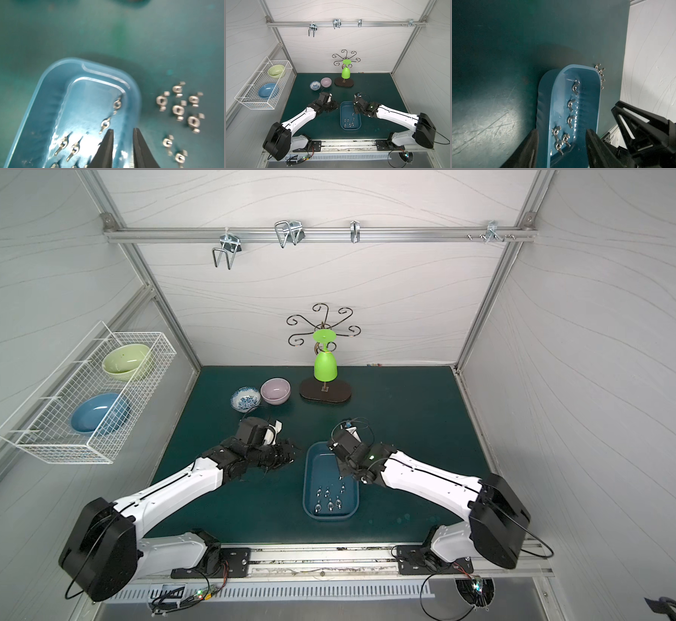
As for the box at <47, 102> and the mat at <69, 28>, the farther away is the mat.
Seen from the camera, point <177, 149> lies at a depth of 19 cm.
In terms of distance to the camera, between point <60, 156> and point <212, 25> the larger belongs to point <212, 25>.
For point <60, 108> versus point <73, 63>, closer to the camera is point <73, 63>.
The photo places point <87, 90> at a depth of 22 cm.
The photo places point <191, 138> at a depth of 19 cm.
